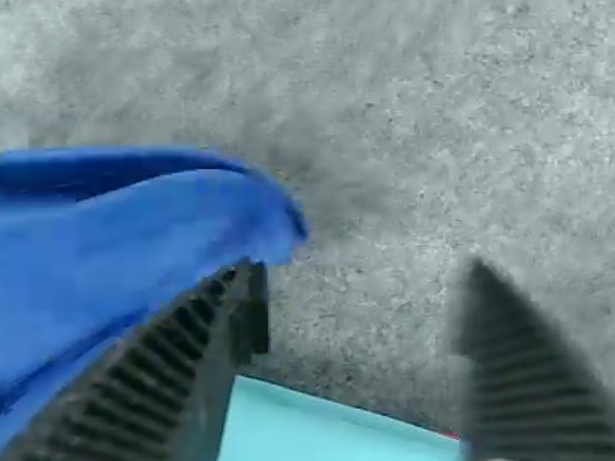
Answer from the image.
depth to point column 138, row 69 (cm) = 21.6
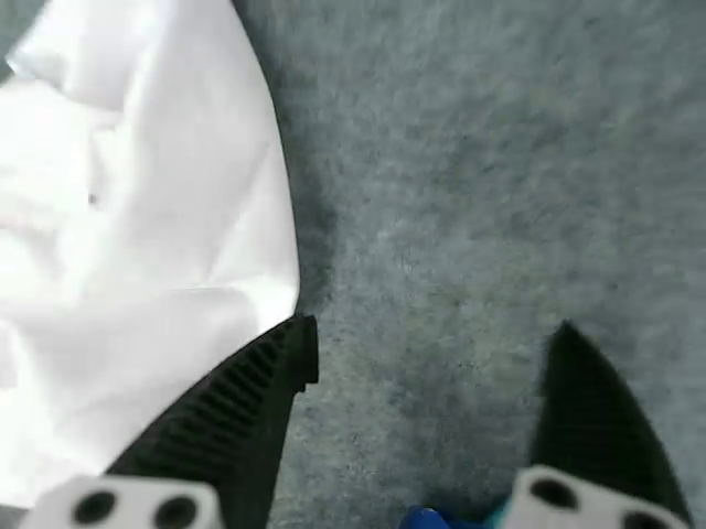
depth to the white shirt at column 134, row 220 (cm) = 17.8
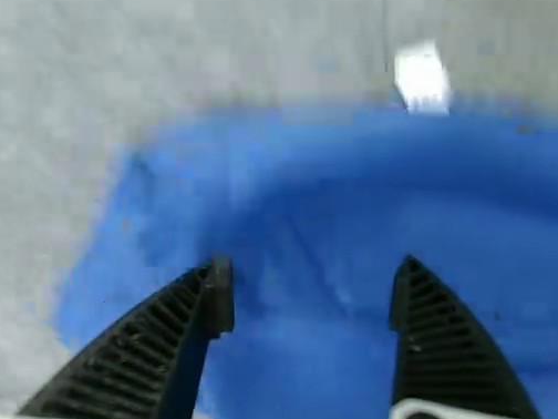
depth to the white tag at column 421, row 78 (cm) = 16.7
